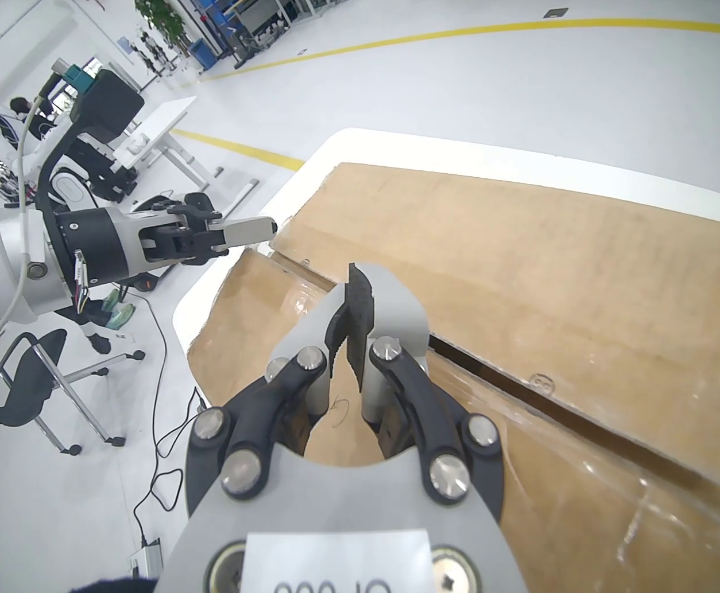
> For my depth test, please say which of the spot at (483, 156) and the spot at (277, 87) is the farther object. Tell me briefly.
Looks like the spot at (277, 87).
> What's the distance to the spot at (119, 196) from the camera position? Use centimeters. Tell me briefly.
About 312.5 cm.
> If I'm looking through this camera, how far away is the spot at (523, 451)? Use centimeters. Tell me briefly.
I'd estimate 11.3 cm.
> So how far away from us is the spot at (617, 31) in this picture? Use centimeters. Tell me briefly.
The camera is 118.1 cm from the spot at (617, 31).
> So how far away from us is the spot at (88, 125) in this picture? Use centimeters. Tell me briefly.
It's about 16.3 cm away.
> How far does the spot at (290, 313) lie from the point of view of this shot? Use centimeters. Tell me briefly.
I'd estimate 20.2 cm.
